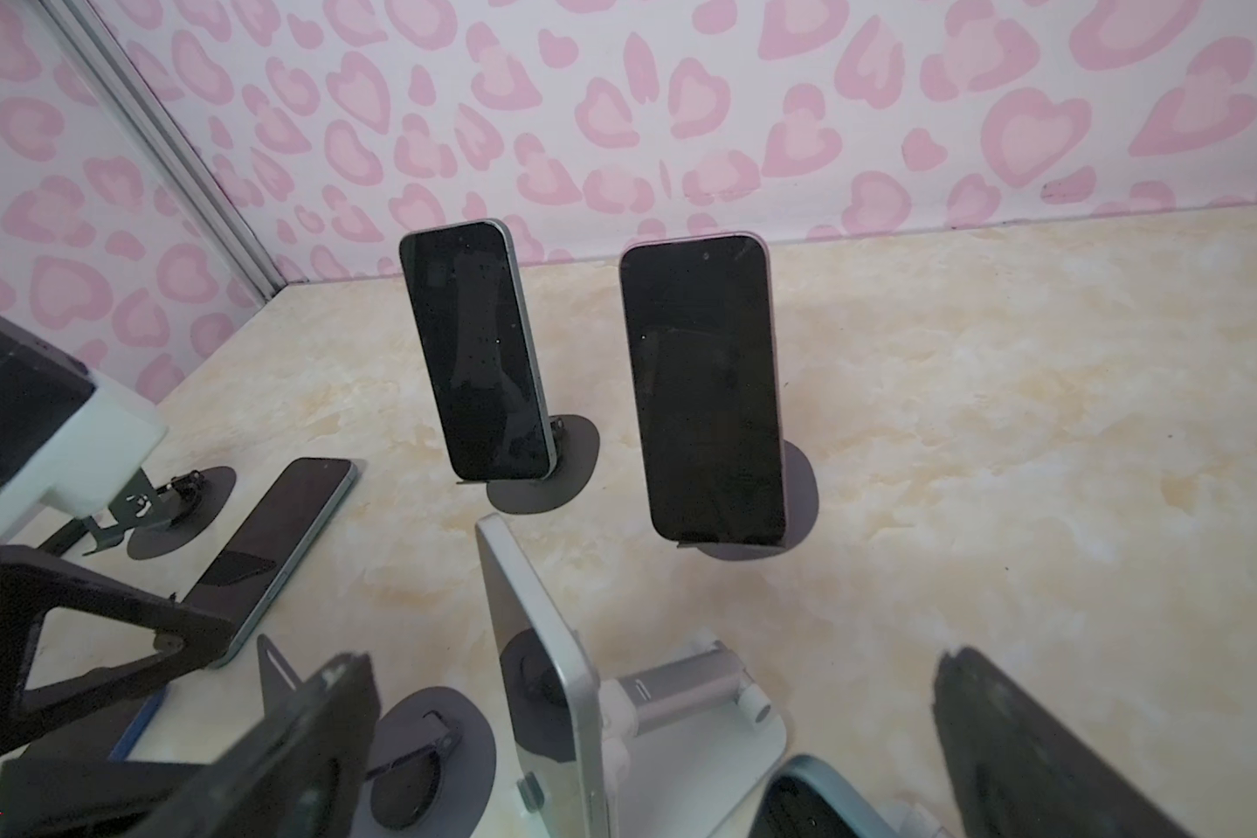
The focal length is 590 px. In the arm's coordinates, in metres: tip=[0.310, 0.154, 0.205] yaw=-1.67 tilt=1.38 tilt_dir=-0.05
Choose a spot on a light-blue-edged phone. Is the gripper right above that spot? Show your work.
Light-blue-edged phone: pixel (821, 830)
Going straight down, the gripper lands at: (732, 837)
Offset right in the picture ≈ 0.021 m
Offset up in the picture ≈ -0.004 m
Picture right, in the arm's axes = (cos(yaw), sin(yaw)) = (cos(-1.67), sin(-1.67)) = (-0.099, -0.995)
Picture up, in the arm's axes = (-sin(yaw), cos(yaw)) = (0.995, -0.099)
Move = offset right × picture right + offset up × picture up = 0.021 × (-0.099, -0.995) + (-0.004) × (0.995, -0.099) = (-0.006, -0.020) m
New position = tip + move = (0.310, 0.154) + (-0.006, -0.020) = (0.304, 0.134) m
Distance to move = √((-0.006)² + (-0.020)²) = 0.021 m
Lined up (within 0.02 m)? 0.021 ≥ 0.02, so no
